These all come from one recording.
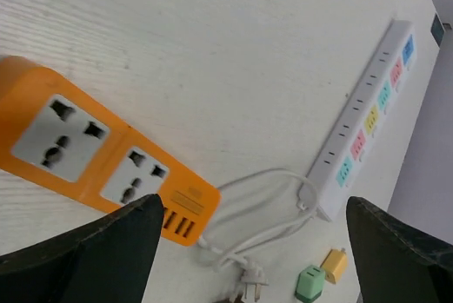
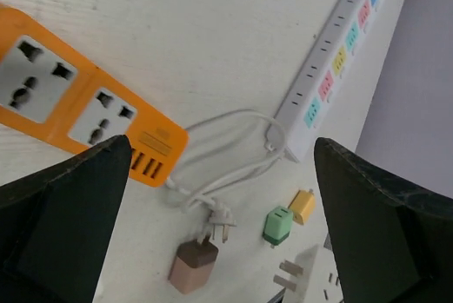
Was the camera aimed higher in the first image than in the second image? yes
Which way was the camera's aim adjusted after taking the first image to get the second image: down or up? down
